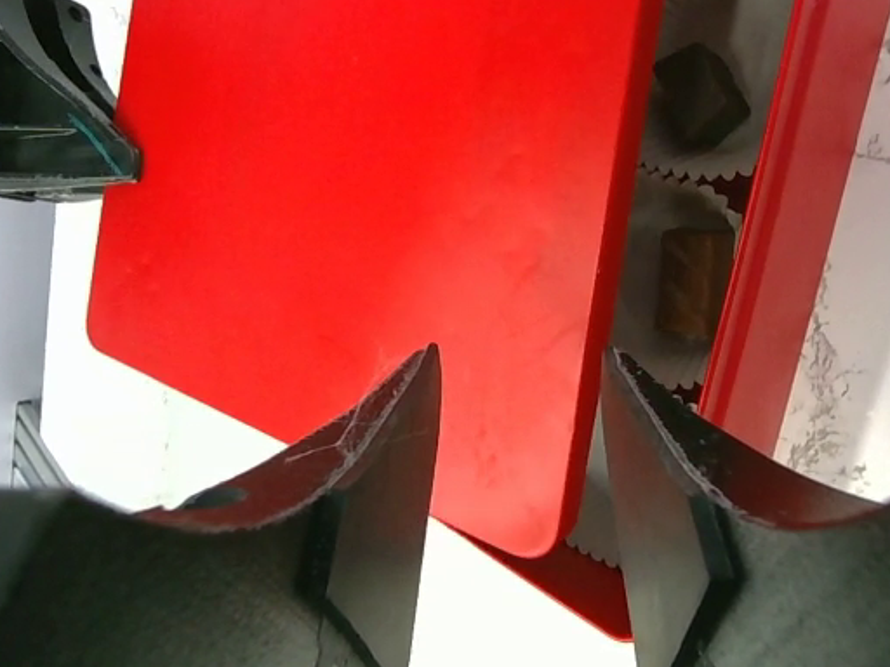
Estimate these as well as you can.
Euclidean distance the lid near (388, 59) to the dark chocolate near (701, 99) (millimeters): 94
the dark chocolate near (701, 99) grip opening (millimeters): 23
